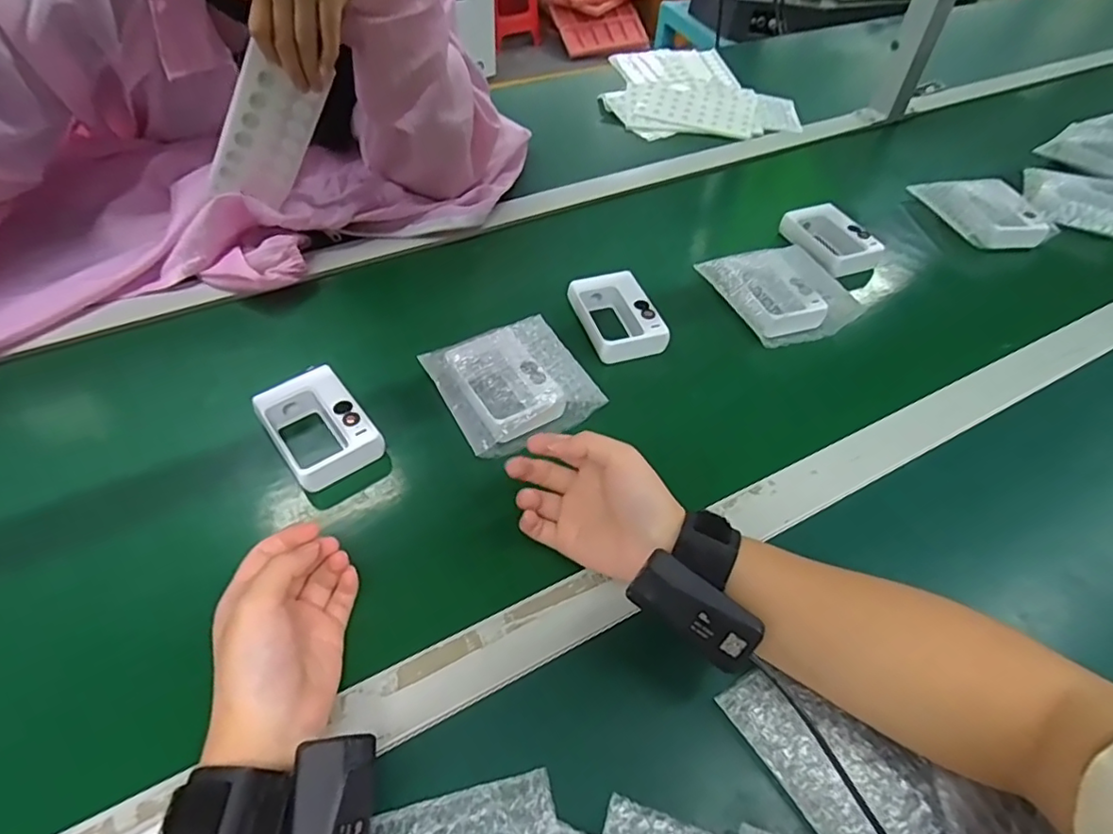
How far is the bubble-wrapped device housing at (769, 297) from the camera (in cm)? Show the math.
Opposite edges: (695, 265), (863, 311)
Actual size ≈ 17.3 cm
Size in pixels = √((863 - 695)² + (311 - 265)²) = 174 px
Focal length ≈ 590 px
Distance from the camera = focal length × actual size / size in pixels = 590 × 17.3 / 174 = 58.7 cm
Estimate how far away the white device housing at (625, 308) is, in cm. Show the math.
Opposite edges: (597, 275), (641, 357)
Actual size ≈ 8.7 cm
Size in pixels = √((641 - 597)² + (357 - 275)²) = 93 px
Distance from the camera = focal length × actual size / size in pixels = 590 × 8.7 / 93 = 55.2 cm
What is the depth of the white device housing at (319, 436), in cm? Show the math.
Opposite edges: (291, 378), (350, 475)
Actual size ≈ 8.8 cm
Size in pixels = √((350 - 291)² + (475 - 378)²) = 114 px
Distance from the camera = focal length × actual size / size in pixels = 590 × 8.8 / 114 = 45.5 cm
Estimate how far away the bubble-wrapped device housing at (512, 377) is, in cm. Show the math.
Opposite edges: (454, 420), (569, 351)
Actual size ≈ 11.2 cm
Size in pixels = √((569 - 454)² + (420 - 351)²) = 134 px
Distance from the camera = focal length × actual size / size in pixels = 590 × 11.2 / 134 = 49.3 cm
